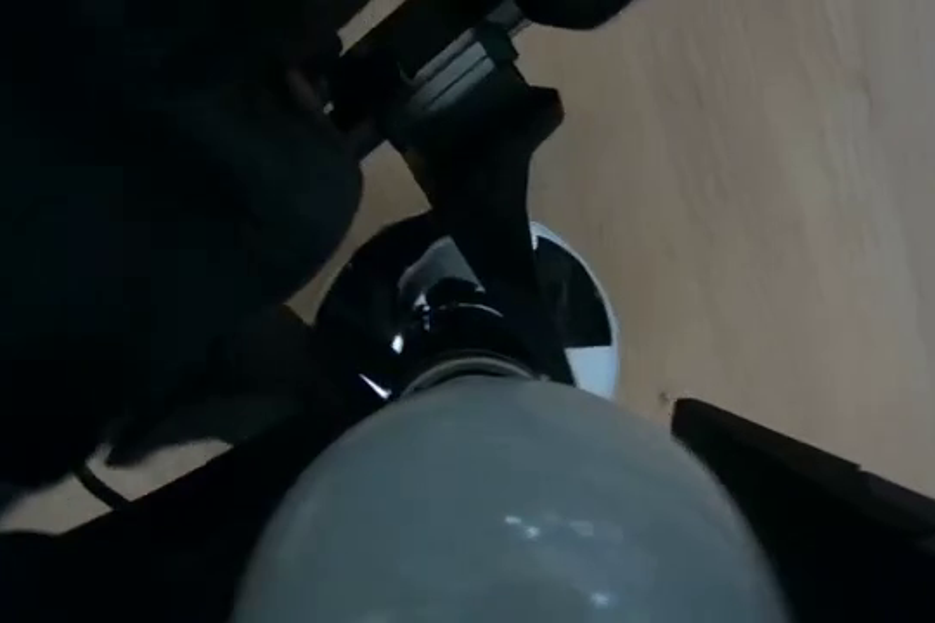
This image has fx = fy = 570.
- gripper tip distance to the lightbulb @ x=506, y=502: 2.0in.
